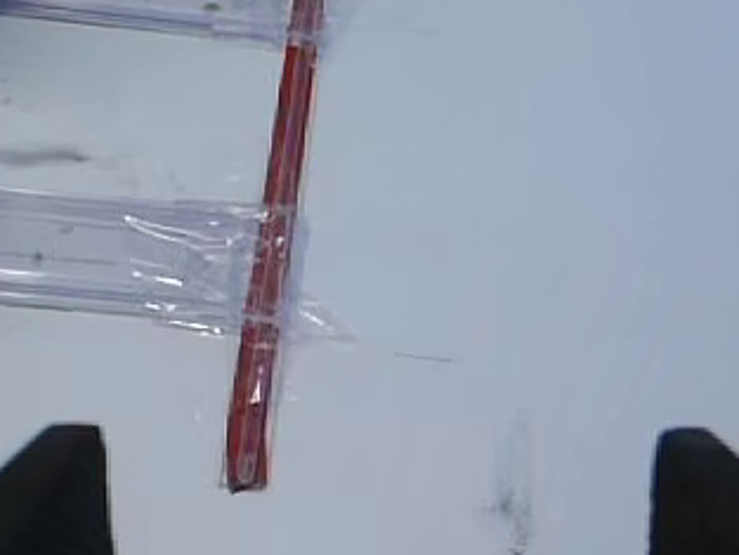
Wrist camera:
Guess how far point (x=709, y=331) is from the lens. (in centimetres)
about 32.3 cm
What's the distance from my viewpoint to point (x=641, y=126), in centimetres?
about 36.0 cm
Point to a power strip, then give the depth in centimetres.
no power strip in view
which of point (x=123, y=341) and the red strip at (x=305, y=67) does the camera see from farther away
the red strip at (x=305, y=67)
